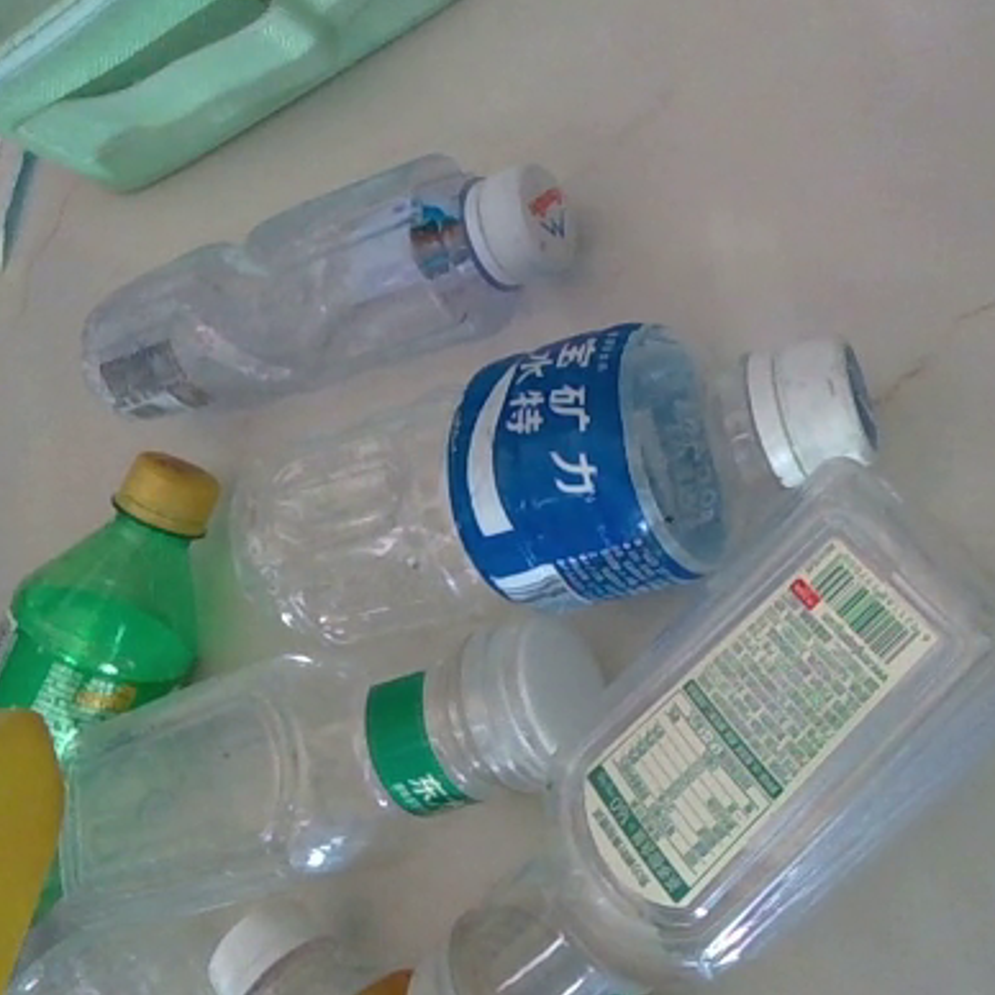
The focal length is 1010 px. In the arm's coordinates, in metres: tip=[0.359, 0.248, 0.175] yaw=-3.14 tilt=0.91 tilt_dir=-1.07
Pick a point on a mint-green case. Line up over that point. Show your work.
Mint-green case: pixel (65, 32)
Spot straight below the gripper: (854, 744)
Offset right in the picture ≈ -0.237 m
Offset up in the picture ≈ 0.222 m
Picture right, in the arm's axes = (cos(yaw), sin(yaw)) = (cos(-3.14), sin(-3.14)) = (-1.000, -0.002)
Picture up, in the arm's axes = (-sin(yaw), cos(yaw)) = (0.002, -1.000)
Move = offset right × picture right + offset up × picture up = -0.237 × (-1.000, -0.002) + 0.222 × (0.002, -1.000) = (0.237, -0.222) m
Goal = tip + move = (0.359, 0.248) + (0.237, -0.222) = (0.596, 0.026) m
Length of the move = √(0.237² + (-0.222)²) = 0.325 m
Already lined up (within 0.02 m)? 0.325 ≥ 0.02, so no
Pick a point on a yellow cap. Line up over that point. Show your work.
Yellow cap: pixel (167, 493)
Spot straight below the gripper: (854, 744)
Offset right in the picture ≈ -0.217 m
Offset up in the picture ≈ 0.070 m
Picture right, in the arm's axes = (cos(yaw), sin(yaw)) = (cos(-3.14), sin(-3.14)) = (-1.000, -0.002)
Picture up, in the arm's axes = (-sin(yaw), cos(yaw)) = (0.002, -1.000)
Move = offset right × picture right + offset up × picture up = -0.217 × (-1.000, -0.002) + 0.070 × (0.002, -1.000) = (0.217, -0.070) m
Goal = tip + move = (0.359, 0.248) + (0.217, -0.070) = (0.576, 0.178) m
Length of the move = √(0.217² + (-0.070)²) = 0.228 m
Already lined up (within 0.02 m)? 0.228 ≥ 0.02, so no
